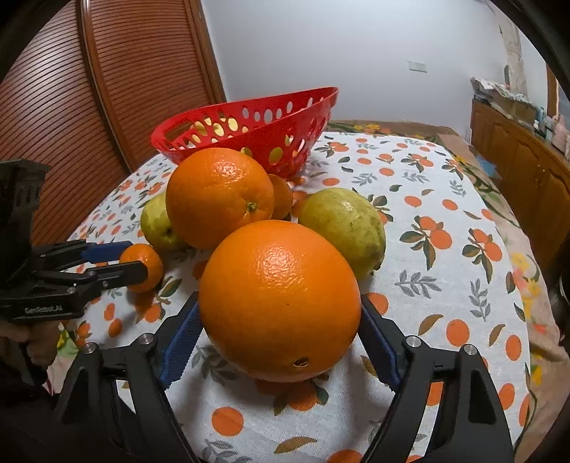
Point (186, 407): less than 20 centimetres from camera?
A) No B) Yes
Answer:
B
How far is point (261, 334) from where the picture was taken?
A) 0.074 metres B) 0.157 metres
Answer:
A
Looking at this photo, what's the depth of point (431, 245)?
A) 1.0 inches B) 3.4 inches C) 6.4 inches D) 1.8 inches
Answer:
C
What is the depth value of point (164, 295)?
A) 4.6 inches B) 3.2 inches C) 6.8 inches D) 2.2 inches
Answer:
C
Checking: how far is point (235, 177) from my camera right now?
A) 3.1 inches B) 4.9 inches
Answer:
B
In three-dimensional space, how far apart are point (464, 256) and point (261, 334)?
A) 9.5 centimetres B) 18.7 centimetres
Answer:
B
